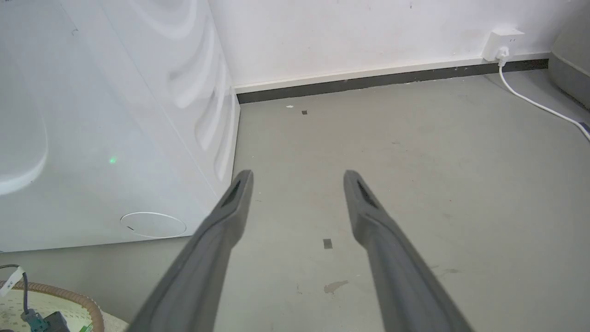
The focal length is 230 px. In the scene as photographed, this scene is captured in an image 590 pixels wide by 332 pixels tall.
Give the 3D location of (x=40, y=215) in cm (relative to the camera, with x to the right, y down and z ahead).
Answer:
(-43.5, 8.8, 37.0)

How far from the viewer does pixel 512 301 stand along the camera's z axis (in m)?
0.370

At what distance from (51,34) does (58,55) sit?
1.8 centimetres

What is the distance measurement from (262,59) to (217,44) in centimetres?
14.4

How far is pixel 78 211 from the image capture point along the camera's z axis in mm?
371

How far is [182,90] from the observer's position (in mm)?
365

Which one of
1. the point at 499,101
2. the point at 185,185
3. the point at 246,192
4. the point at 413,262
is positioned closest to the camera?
the point at 413,262

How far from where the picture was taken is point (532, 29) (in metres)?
0.702

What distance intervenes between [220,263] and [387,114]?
2.449 ft

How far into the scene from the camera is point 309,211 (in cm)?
52.7

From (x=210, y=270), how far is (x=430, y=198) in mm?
569

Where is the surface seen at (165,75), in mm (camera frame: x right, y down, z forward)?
(-180, -126, 317)

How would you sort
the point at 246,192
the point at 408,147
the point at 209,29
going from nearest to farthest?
the point at 246,192 < the point at 209,29 < the point at 408,147

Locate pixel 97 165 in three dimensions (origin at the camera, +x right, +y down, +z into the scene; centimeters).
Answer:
(-25.6, 0.1, 29.1)

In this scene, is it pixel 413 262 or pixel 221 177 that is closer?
pixel 413 262

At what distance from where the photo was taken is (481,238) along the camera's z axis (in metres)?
0.446

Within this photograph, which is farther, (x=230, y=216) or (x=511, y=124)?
(x=511, y=124)

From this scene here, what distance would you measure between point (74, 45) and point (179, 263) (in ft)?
0.766

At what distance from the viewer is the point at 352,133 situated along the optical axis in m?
0.678

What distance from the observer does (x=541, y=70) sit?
79.1 centimetres

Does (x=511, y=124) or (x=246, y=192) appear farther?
(x=511, y=124)

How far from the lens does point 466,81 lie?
0.788 meters

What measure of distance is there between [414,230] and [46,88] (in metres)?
0.602
